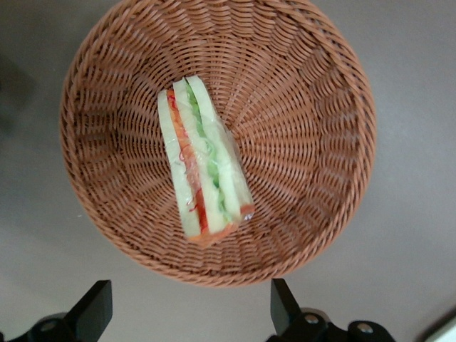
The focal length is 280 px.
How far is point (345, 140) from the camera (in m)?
0.26
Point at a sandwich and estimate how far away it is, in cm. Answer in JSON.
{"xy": [203, 167], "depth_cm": 21.2}
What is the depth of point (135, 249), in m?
0.29
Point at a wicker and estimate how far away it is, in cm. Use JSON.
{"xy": [306, 127], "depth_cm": 28.1}
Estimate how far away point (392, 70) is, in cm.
27.0
